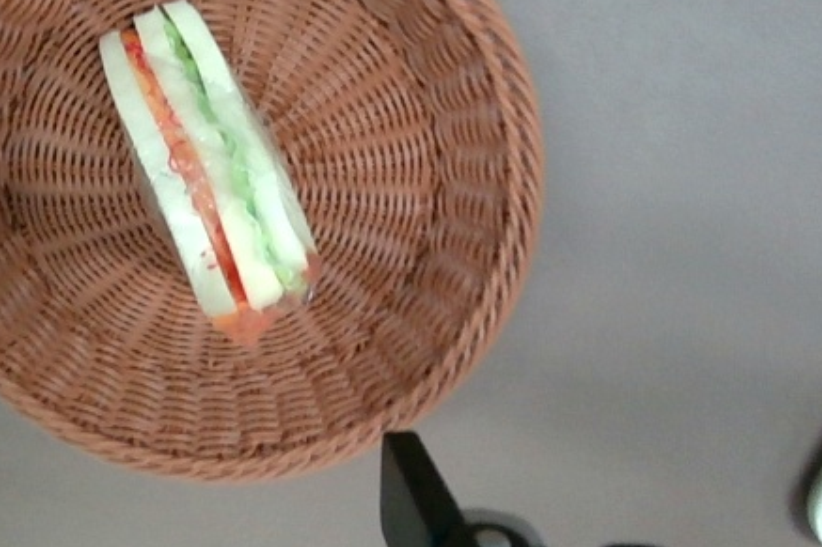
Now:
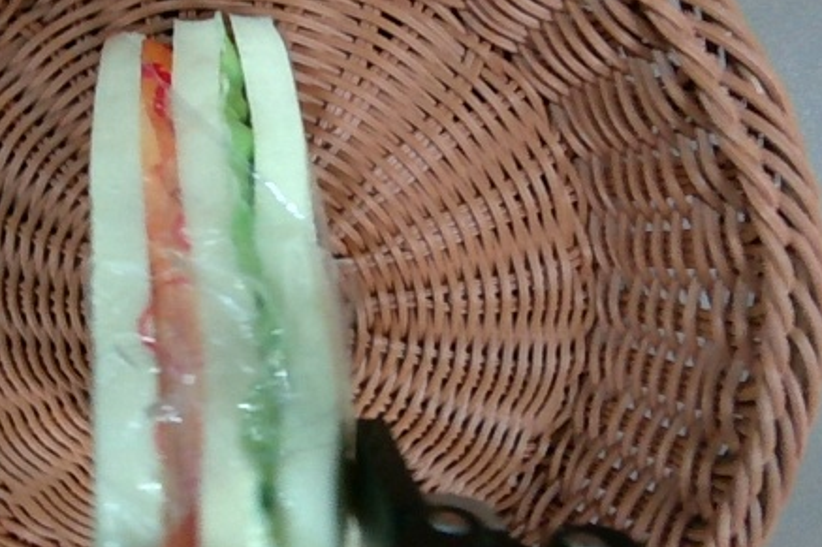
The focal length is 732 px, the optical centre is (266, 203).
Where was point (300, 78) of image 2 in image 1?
[213, 28]
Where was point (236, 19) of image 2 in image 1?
[166, 6]
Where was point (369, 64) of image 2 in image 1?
[250, 8]
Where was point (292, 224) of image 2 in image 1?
[228, 95]
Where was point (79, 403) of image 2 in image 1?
[149, 266]
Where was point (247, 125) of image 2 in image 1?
[190, 57]
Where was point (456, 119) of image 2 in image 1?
[308, 23]
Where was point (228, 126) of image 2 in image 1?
[180, 60]
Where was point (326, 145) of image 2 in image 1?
[241, 62]
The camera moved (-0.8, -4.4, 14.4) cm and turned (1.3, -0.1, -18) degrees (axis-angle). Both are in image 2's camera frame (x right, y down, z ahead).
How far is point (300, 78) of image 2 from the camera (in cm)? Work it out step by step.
Match in image 1: (213, 28)
Lens distortion: small
With the camera's turn undone = (213, 28) rotated by (-1.3, 0.1, 18) degrees = (268, 38)
Shift in y = 38 - 78 = -40 px
Pixels from centre = 38 - 203 = -165 px
Depth = (focal length · move down - pixels from centre · move ahead) / shift = (732 · (-4.4) - (-165) · 14.4) / (-40) = (-3220.8 - (-2376)) / (-40) = -844.8 / (-40) = 21.1 cm
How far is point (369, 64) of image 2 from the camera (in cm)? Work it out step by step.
Match in image 1: (250, 8)
Lens distortion: small
With the camera's turn undone = (250, 8) rotated by (-1.3, 0.1, 18) degrees = (309, 30)
Shift in x = 309 - 369 = -60 px
Pixels from centre = 309 - 266 = 43 px
Depth = (focal length · move right - pixels from centre · move ahead) / shift = (732 · (-0.8) - 43 · 14.4) / (-60) = (-585.6 - 619.2) / (-60) = -1204.8 / (-60) = 20.1 cm
